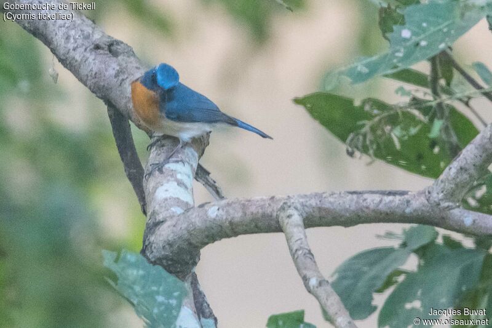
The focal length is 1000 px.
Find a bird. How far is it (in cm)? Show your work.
Location: (176, 108)
Edges: (131, 87), (271, 138)
Size in pixels = sqrt((271 - 131)**2 + (138 - 87)**2) = 149 px
Physical size ~ 11.7 cm
Depth = focal length * physical size / size in pixels = 1000 * 11.7 / 149 = 78.5 cm
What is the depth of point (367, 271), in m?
0.643
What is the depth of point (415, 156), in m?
0.671
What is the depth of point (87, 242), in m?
0.606
